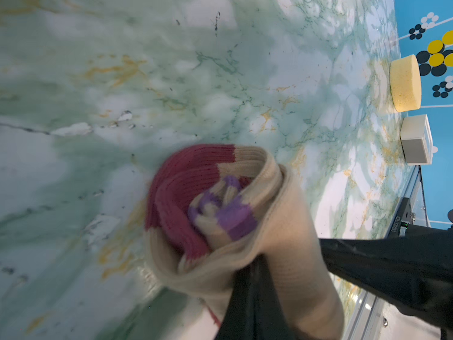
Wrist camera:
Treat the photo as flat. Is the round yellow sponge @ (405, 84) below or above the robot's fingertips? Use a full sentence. The round yellow sponge @ (405, 84) appears above the robot's fingertips in the photo.
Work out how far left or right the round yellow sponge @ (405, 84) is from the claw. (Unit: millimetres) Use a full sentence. The arm's lateral step to align the jaws with the round yellow sponge @ (405, 84) is 295mm right.
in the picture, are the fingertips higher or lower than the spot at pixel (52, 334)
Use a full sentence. The fingertips are higher in the picture.
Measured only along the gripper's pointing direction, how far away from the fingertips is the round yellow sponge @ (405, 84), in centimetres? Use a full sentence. The axial distance from the jaws to the round yellow sponge @ (405, 84) is 32.9cm.
